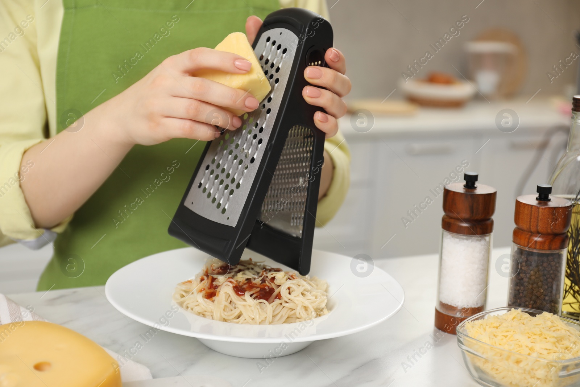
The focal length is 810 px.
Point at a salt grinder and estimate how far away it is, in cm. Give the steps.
Location: (464, 252)
Opposite edges: (455, 333), (473, 173)
Size in pixels = √((473 - 455)² + (333 - 173)²) = 161 px
Real size ≈ 15.3 cm
Distance = focal length × real size / size in pixels = 810 × 15.3 / 161 = 77.0 cm
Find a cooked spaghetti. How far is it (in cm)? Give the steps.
Location: (252, 294)
Opposite edges: (175, 289), (326, 299)
Size in pixels = √((326 - 175)² + (299 - 289)²) = 151 px
Real size ≈ 14.3 cm
Distance = focal length × real size / size in pixels = 810 × 14.3 / 151 = 76.7 cm
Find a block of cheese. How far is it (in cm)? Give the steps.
Location: (239, 80)
Opposite edges: (224, 38), (260, 101)
Size in pixels = √((260 - 224)² + (101 - 38)²) = 73 px
Real size ≈ 6.6 cm
Distance = focal length × real size / size in pixels = 810 × 6.6 / 73 = 73.2 cm
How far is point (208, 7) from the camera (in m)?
1.021
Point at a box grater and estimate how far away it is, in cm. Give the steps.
Location: (263, 159)
Opposite edges: (233, 263), (307, 12)
Size in pixels = √((307 - 233)² + (263 - 12)²) = 262 px
Real size ≈ 24.7 cm
Distance = focal length × real size / size in pixels = 810 × 24.7 / 262 = 76.4 cm
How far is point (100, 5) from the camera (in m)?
0.979
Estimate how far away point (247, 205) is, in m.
0.729
